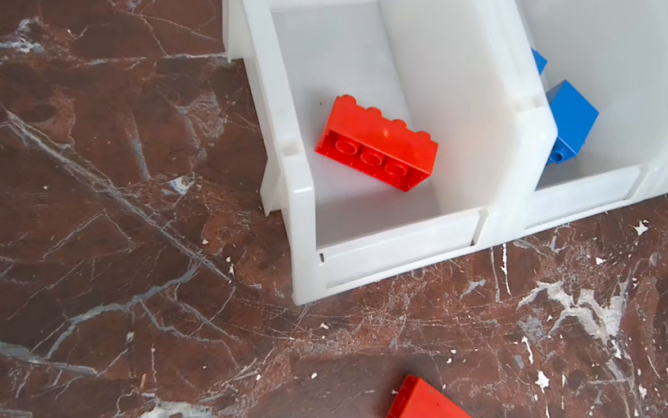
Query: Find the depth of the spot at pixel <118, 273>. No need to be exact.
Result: Approximately 19 centimetres
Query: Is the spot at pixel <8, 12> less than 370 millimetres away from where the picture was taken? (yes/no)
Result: Yes
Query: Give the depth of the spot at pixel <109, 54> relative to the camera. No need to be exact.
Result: Approximately 22 centimetres
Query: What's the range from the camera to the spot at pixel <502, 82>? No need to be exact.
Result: Approximately 19 centimetres
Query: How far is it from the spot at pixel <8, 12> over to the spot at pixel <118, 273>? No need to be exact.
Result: Approximately 15 centimetres
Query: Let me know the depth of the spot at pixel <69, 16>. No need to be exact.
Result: Approximately 22 centimetres
